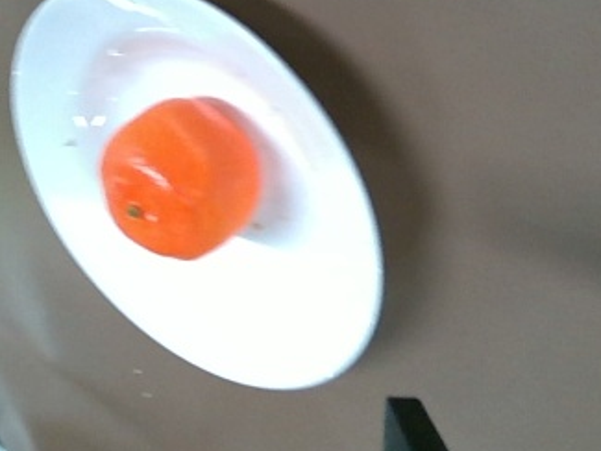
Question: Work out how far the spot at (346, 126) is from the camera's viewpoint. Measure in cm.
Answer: 30.2 cm

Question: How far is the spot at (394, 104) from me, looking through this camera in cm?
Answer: 28.3 cm

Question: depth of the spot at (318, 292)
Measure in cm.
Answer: 33.7 cm

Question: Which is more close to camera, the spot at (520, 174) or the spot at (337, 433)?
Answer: The spot at (520, 174)

